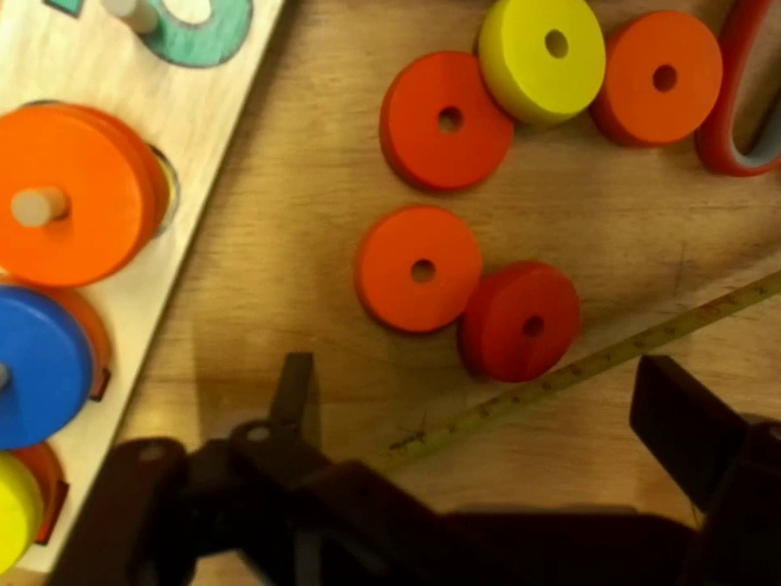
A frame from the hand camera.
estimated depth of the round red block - 17.1 cm
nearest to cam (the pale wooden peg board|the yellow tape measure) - the pale wooden peg board
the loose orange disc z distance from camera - 16.8 cm
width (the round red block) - 3.3 cm
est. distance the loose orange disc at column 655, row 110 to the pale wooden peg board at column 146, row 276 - 14.5 cm
